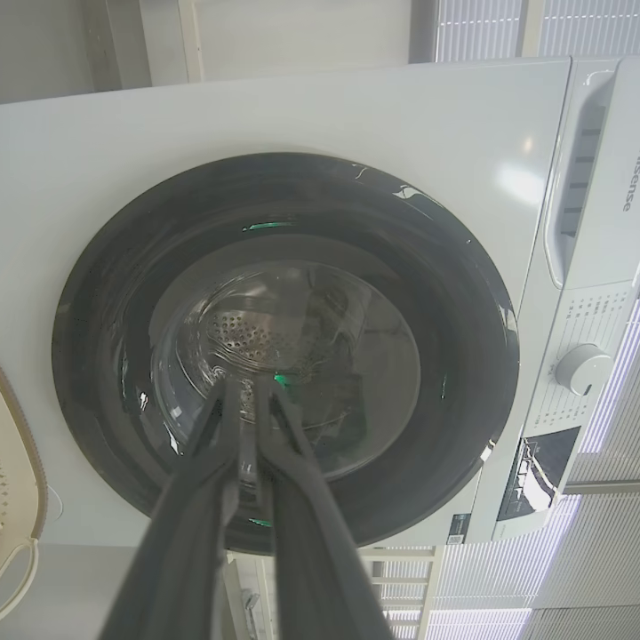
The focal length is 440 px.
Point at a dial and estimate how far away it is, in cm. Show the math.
Position in the image: (580, 369)
Edge pixels: (570, 390), (598, 347)
Apparent size = √((598 − 570)² + (390 − 347)²) = 51 px
Real size ≈ 5.1 cm
Depth = focal length × real size / apparent size = 440 × 5.1 / 51 = 44.0 cm
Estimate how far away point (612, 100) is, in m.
0.33
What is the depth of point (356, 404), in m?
0.51
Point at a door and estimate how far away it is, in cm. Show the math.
Position in the image: (98, 356)
Edge pixels: (56, 310), (513, 373)
Apparent size = √((513 − 56)² + (373 − 310)²) = 461 px
Real size ≈ 43.4 cm
Depth = focal length × real size / apparent size = 440 × 43.4 / 461 = 41.4 cm
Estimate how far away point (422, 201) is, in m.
0.34
